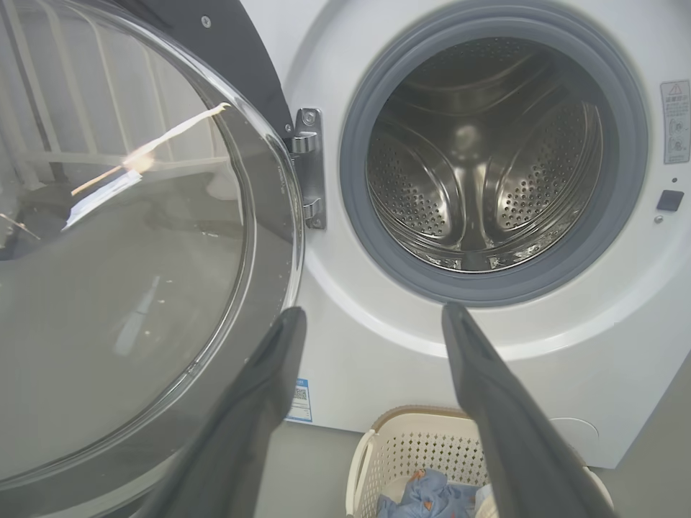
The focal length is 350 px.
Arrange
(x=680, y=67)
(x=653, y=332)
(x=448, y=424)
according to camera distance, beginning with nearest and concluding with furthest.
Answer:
1. (x=680, y=67)
2. (x=653, y=332)
3. (x=448, y=424)

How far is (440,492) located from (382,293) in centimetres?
29.6

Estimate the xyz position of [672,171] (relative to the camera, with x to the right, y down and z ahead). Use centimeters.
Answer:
(34.7, -9.5, 34.0)

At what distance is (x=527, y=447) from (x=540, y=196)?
1.376ft

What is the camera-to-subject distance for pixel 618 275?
1.308ft

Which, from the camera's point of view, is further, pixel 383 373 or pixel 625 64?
pixel 383 373

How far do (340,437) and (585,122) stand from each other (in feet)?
1.995

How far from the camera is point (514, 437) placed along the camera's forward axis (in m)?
0.061

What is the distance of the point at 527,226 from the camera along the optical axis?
1.402ft

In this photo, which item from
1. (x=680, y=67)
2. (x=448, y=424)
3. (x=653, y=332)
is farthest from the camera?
(x=448, y=424)

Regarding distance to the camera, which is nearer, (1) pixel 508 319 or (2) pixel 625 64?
(2) pixel 625 64

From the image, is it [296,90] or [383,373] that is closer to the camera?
[296,90]

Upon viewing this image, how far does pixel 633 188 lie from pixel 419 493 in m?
0.444

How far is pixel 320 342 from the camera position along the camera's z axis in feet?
1.756

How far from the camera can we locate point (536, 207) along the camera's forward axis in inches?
16.33

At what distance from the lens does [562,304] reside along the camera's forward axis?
17.13 inches

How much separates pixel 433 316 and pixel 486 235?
13.3 centimetres

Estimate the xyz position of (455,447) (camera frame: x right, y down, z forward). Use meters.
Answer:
(0.170, 0.295, 0.525)

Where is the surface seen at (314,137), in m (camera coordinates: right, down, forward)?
(-0.034, -0.135, 0.410)

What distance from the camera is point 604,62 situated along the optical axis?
0.316 metres

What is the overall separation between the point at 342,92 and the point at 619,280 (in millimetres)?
397

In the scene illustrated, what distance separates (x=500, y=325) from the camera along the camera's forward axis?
47.0cm

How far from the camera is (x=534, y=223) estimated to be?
422 mm
